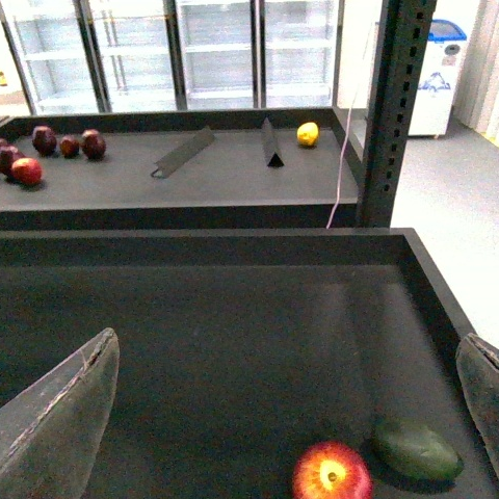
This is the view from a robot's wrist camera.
Q: left or right: which way does the dark green fruit at <418, 448> go to reach the apple?
A: left
Q: Avoiding the apple: gripper up or down in frame?
A: up
